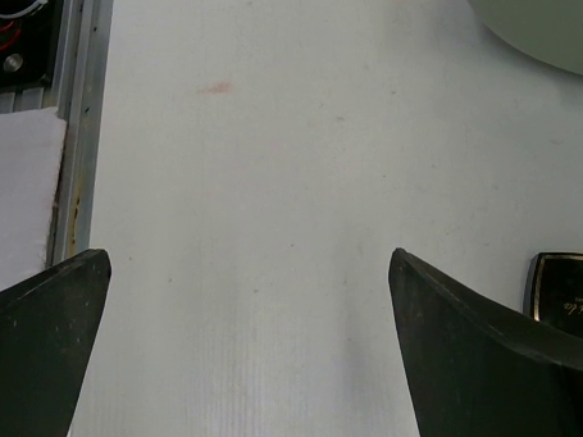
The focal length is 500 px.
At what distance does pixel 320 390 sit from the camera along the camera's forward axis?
328 millimetres

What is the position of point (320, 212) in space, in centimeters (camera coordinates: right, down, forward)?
(2.1, -0.5, 36.5)

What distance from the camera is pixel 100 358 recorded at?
1.173ft

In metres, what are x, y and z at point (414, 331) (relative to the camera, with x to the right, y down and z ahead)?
(0.031, 0.029, 0.129)

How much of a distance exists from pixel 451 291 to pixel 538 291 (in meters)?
0.228

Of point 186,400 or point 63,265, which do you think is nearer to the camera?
point 63,265

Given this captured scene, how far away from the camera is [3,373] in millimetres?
90

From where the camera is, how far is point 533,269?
315 millimetres

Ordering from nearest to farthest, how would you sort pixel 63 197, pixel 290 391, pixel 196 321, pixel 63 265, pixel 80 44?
pixel 63 265 < pixel 290 391 < pixel 196 321 < pixel 63 197 < pixel 80 44

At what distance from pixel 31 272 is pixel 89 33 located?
0.753ft

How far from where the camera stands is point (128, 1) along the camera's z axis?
1.511 ft

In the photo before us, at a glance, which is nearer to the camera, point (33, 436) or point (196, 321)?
point (33, 436)

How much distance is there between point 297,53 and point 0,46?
281mm

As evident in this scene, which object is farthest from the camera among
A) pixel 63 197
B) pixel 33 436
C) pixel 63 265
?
pixel 63 197

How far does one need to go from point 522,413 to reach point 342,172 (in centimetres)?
30.2

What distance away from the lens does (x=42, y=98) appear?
0.443 m

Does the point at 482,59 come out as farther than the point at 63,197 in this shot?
No

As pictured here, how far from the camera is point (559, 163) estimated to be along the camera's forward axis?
348 mm

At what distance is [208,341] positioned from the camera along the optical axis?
1.145 ft

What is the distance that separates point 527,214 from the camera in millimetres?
341

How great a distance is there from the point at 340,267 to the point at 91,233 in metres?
0.197

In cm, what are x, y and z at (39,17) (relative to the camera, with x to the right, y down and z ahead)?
(-24.3, -19.4, 46.5)

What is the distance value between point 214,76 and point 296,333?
22.2cm
